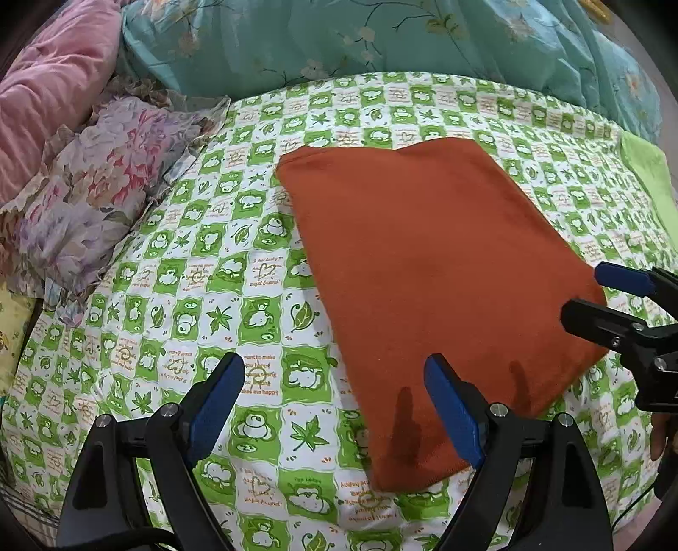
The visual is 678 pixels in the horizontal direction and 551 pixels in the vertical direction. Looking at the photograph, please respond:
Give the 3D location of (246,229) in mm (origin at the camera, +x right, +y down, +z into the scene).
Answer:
(-93, -60, 264)

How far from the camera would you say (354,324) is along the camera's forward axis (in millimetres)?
161

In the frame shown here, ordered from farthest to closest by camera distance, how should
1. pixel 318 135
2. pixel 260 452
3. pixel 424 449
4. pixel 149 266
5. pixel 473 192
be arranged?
pixel 318 135 > pixel 149 266 > pixel 473 192 > pixel 260 452 > pixel 424 449

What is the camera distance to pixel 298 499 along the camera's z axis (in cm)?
12.8

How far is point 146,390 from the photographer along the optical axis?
0.18 m

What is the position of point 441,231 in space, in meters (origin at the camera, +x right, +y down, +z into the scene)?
(0.085, -0.043, 0.191)

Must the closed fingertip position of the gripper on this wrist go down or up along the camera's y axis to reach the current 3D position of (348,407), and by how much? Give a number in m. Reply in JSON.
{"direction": "down", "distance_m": 0.051}

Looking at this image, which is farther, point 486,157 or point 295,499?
point 486,157

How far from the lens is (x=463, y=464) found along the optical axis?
118mm

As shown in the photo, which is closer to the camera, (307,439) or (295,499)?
(295,499)

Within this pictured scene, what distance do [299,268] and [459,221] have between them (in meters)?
0.15

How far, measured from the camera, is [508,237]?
0.18m

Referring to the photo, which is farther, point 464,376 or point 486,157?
point 486,157

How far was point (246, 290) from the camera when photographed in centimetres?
22.9

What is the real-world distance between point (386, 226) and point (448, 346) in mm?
101

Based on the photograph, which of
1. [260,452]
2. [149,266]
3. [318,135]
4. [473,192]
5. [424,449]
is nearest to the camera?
[424,449]

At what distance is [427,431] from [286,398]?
10.2 centimetres

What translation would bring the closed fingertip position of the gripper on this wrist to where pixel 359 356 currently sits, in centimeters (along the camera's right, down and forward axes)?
(1.6, 0.8, 2.2)

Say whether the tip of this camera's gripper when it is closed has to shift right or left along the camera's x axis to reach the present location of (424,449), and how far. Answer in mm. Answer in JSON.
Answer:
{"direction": "right", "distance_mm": 52}

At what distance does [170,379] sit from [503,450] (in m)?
0.24

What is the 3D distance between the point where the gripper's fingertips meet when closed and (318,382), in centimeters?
6.3

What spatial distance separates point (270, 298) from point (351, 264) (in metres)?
0.08

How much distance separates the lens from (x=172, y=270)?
249 millimetres

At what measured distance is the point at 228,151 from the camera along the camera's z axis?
32.2 centimetres

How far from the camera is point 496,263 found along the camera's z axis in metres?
0.17

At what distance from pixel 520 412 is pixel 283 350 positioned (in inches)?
6.98

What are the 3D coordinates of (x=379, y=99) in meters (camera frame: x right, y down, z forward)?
(0.067, -0.275, 0.312)
